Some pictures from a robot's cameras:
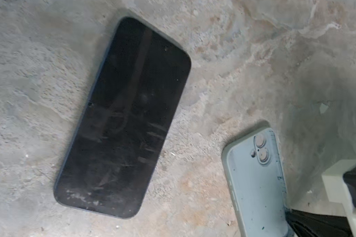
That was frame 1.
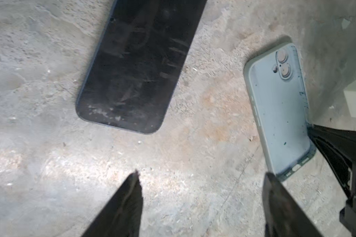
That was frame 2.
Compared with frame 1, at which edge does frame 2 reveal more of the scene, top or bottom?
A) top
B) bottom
B

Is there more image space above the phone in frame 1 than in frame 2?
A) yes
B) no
A

